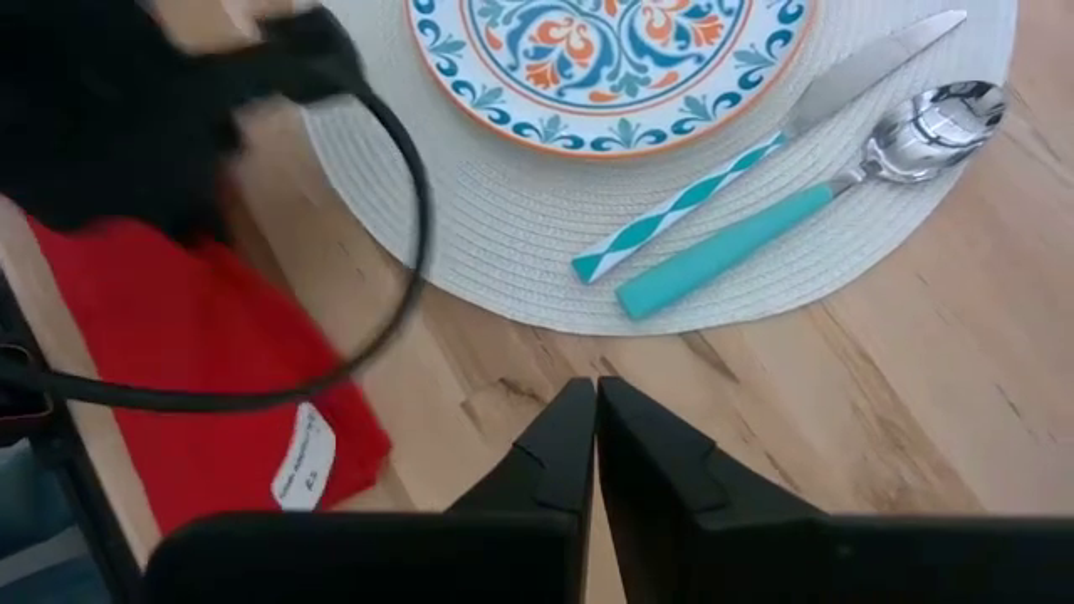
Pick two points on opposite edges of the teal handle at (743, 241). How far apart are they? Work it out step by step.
Real span ≈ 11.3 cm
Opposite edges: (622, 307), (834, 192)
Span in pixels = √((834 − 622)² + (307 − 192)²) = 241 px
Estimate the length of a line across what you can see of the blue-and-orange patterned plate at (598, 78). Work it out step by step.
Real span ≈ 16.2 cm
Opposite edges: (437, 78), (777, 78)
Span in pixels = 777 − 437 = 340 px
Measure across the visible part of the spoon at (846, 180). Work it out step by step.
Real span ≈ 19.3 cm
Opposite edges: (625, 308), (1002, 92)
Span in pixels = √((1002 − 625)² + (308 − 92)²) = 434 px
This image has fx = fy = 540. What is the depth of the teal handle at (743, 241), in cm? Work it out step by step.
Distance = focal length × real span ÷ span in pixels = 540 × 11.3 ÷ 241 = 25.3 cm
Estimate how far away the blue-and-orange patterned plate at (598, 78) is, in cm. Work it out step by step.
Distance = focal length × real span ÷ span in pixels = 540 × 16.2 ÷ 340 = 25.7 cm
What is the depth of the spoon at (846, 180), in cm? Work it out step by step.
Distance = focal length × real span ÷ span in pixels = 540 × 19.3 ÷ 434 = 24.0 cm
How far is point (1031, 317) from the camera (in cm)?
24.4
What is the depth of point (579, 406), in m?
0.087
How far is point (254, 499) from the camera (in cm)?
26.0
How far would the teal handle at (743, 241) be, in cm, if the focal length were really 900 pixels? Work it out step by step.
Distance = focal length × real span ÷ span in pixels = 900 × 11.3 ÷ 241 = 42.2 cm
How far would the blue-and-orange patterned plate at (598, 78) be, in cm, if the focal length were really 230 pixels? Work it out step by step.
Distance = focal length × real span ÷ span in pixels = 230 × 16.2 ÷ 340 = 11.0 cm
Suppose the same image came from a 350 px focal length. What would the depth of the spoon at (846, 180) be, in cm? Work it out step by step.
Distance = focal length × real span ÷ span in pixels = 350 × 19.3 ÷ 434 = 15.6 cm
